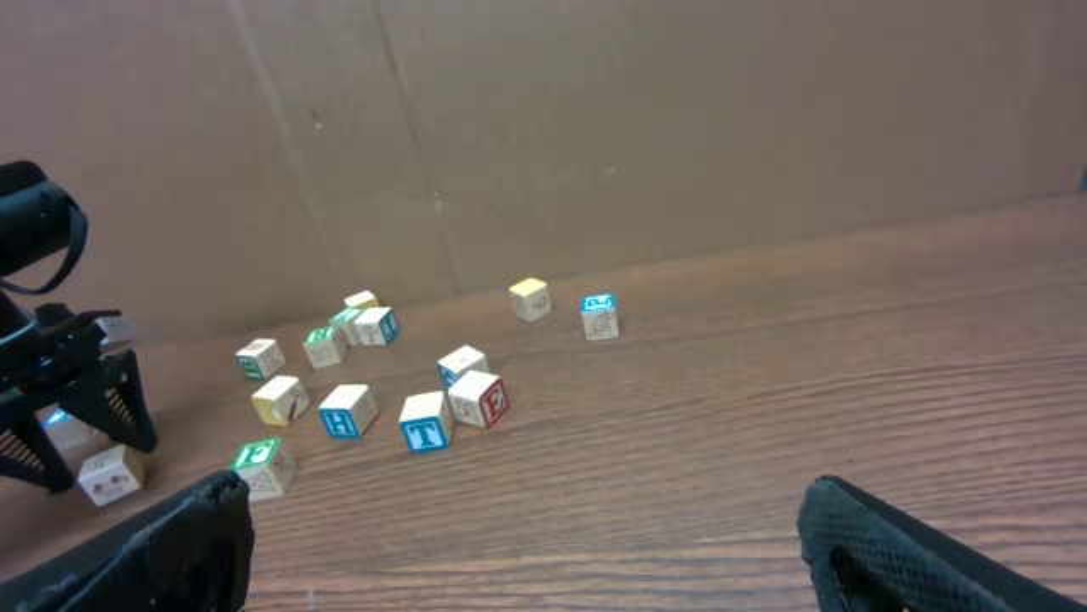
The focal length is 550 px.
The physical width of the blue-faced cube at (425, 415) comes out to 3.5 centimetres.
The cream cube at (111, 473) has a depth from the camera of 42.3 centimetres.
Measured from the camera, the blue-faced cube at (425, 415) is 39.4 centimetres away.
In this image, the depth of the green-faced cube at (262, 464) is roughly 38.4 centimetres.
